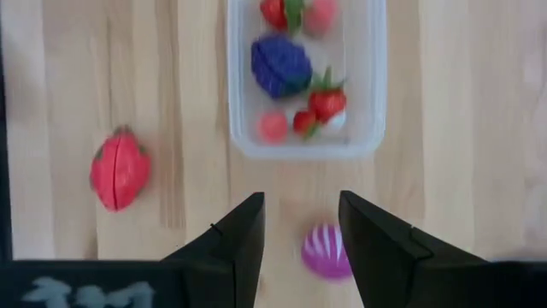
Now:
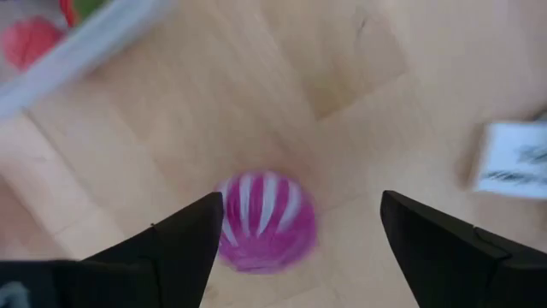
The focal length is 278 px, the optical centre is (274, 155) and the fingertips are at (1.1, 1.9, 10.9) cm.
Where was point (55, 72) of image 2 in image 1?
[304, 152]
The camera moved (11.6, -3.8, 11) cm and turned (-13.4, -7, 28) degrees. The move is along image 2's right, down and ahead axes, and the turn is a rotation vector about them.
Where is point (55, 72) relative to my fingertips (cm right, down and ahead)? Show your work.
Match in image 1: (304, 152)
Lens distortion: small
Without the rotation = (304, 152) rotated by (13.4, 7, -28) degrees = (318, 64)
Disparity in x = 318 - 55 = 263 px
Pixels from centre = 318 - 274 = 44 px
Depth = (focal length * move right - pixels from centre * move ahead) / disparity = (278 * 11.6 - 44 * 11) / 263 = (3224.8 - 484) / 263 = 2740.8 / 263 = 10.4 cm
Right of the camera = (x - centre x) * depth / focal length = (55 - 274) * 10.4 / 278 = -8.2 cm
Down from the camera = (y - centre y) * depth / focal length = (72 - 155) * 10.4 / 278 = -3.1 cm
From the fingertips = (right, down, depth) - fingertips = (-8.2, -3.1, 10.4) - (1.1, 1.9, 10.9) = (-9.3, -5.0, -0.5) cm
Between the fingers? no
